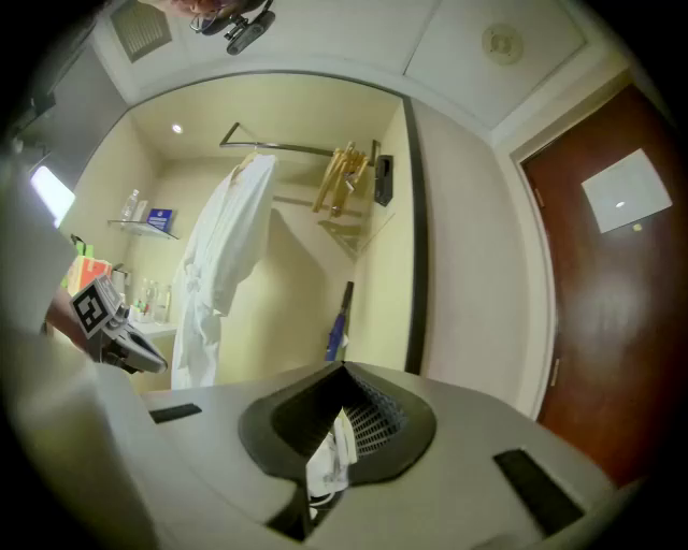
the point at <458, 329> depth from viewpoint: 265 millimeters
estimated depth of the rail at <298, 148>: 626 millimeters
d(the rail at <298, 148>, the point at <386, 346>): 868 millimeters
